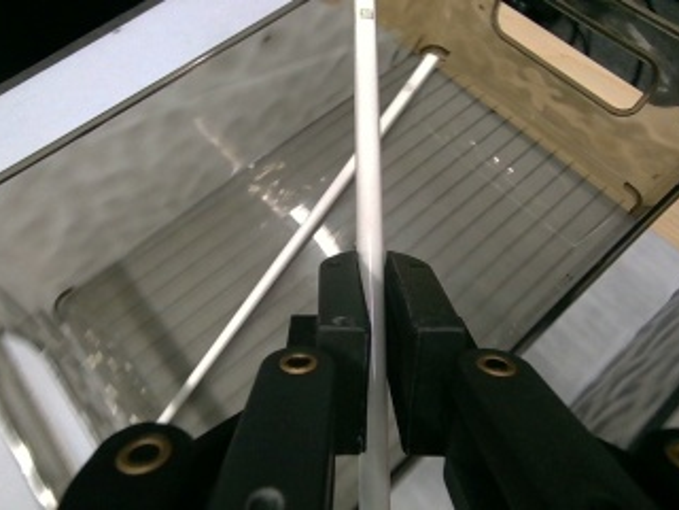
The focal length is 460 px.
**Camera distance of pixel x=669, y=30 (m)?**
0.181

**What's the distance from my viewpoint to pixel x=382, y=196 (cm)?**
23.3

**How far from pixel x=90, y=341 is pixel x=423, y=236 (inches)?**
6.4

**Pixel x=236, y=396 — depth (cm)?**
19.5

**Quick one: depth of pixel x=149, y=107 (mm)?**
173

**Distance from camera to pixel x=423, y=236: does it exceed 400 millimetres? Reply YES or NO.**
NO

